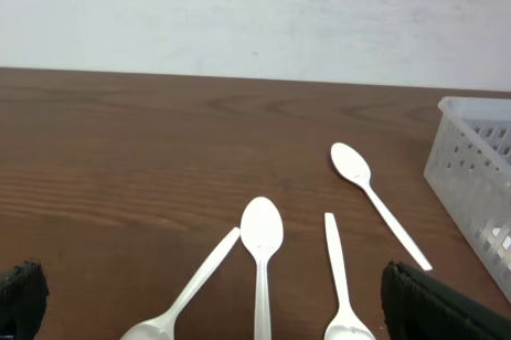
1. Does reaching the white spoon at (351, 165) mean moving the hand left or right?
right
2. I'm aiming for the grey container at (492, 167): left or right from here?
right
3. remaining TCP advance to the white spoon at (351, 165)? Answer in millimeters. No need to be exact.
279 mm
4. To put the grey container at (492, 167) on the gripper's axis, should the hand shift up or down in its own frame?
down
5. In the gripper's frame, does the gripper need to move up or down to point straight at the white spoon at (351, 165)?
down
